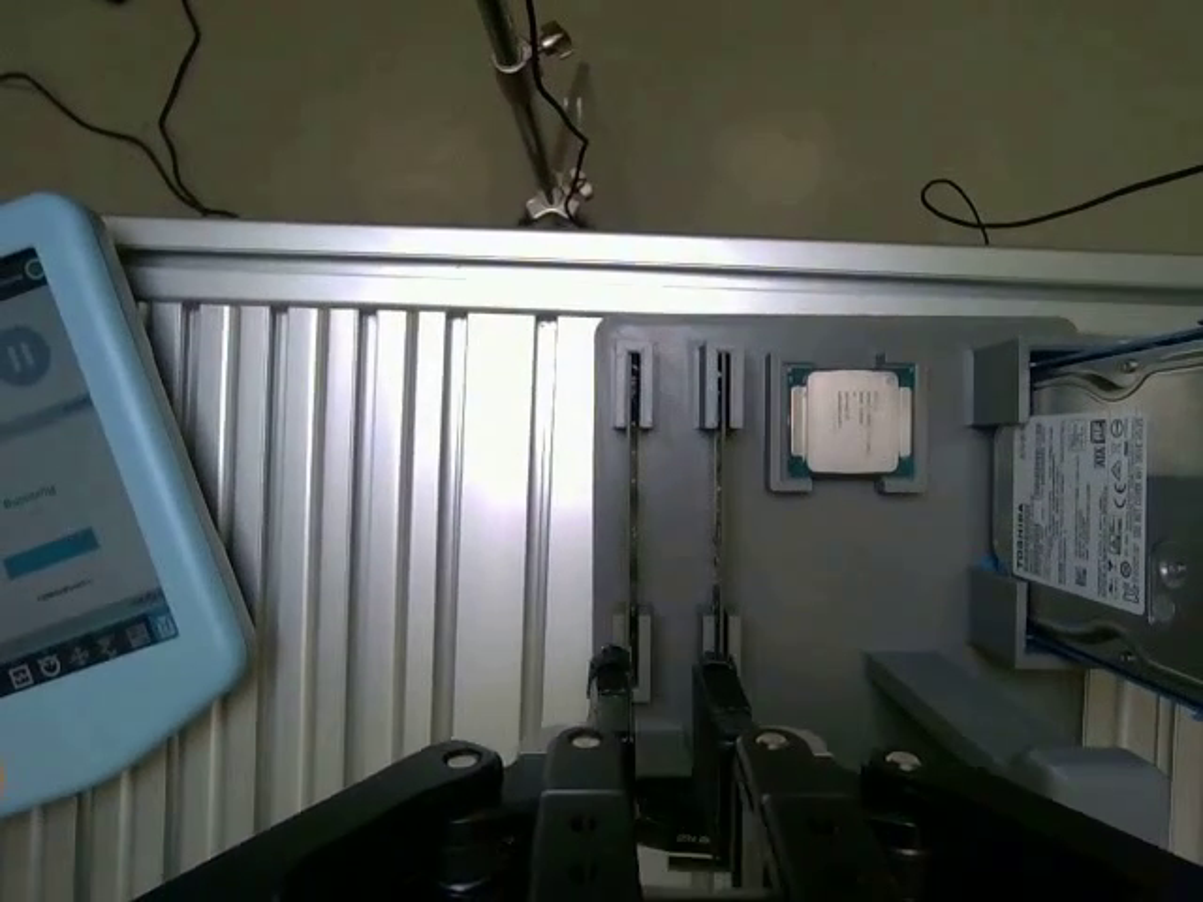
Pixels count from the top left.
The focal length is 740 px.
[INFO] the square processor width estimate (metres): 0.049
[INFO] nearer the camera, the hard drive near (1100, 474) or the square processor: hard drive
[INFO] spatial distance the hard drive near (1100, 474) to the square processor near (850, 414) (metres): 0.089
